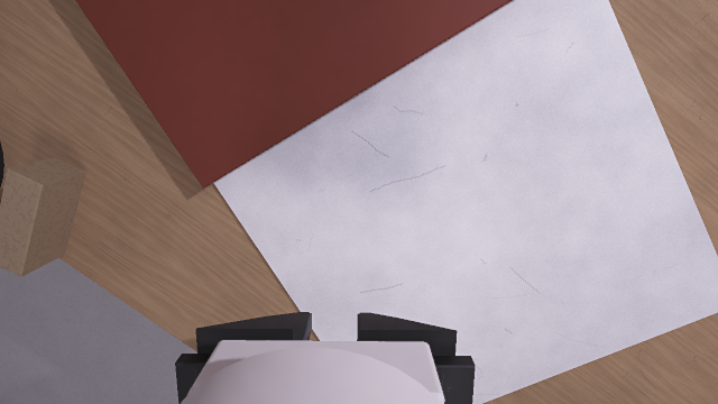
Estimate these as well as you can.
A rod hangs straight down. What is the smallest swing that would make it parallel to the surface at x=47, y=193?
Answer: 0 degrees
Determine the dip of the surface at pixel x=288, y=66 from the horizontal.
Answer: 0 degrees
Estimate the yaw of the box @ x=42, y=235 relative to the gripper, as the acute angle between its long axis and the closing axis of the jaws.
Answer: 65 degrees
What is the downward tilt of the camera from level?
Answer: 73 degrees
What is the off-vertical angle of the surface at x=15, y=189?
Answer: 90 degrees
